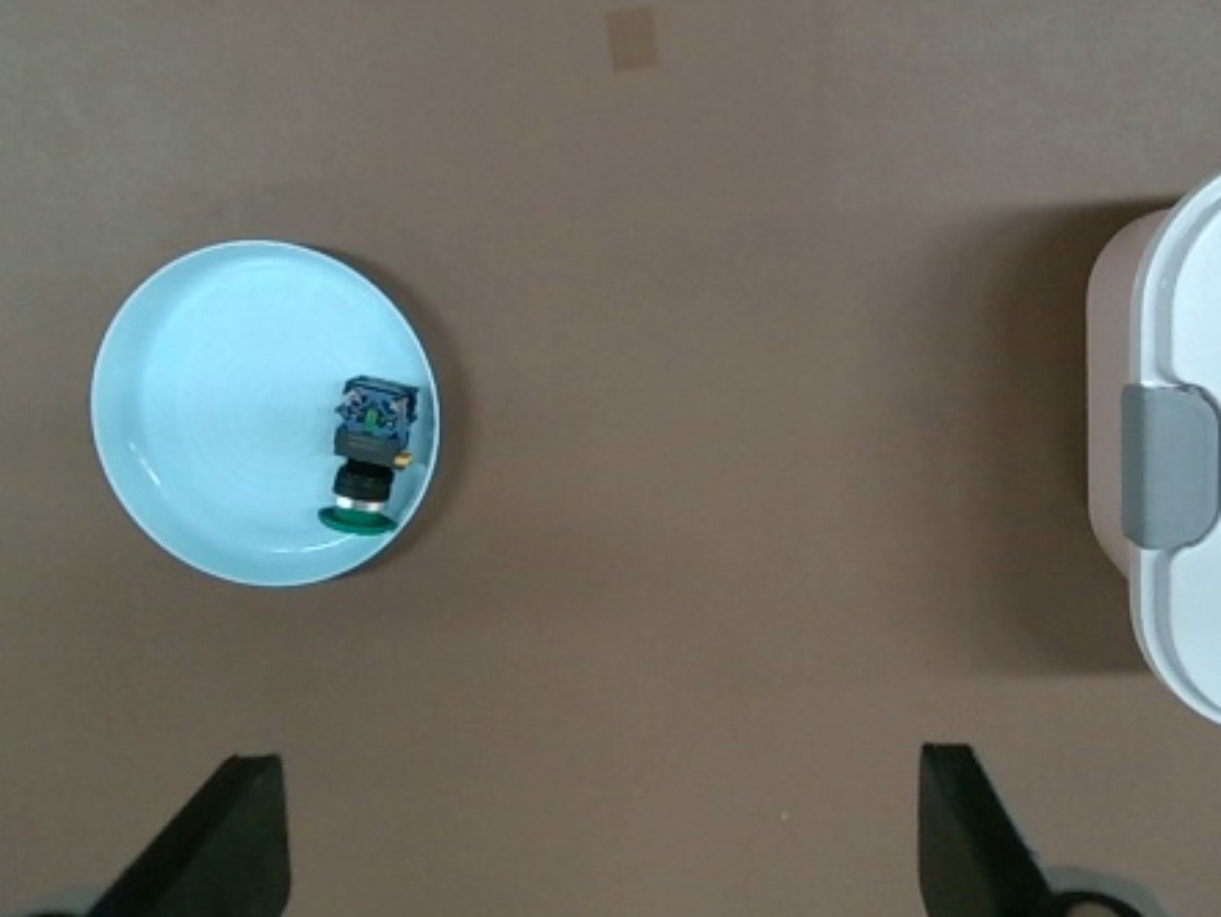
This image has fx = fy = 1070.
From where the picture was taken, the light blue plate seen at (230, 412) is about 579 mm away.
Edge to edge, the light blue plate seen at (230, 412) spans 187 mm.
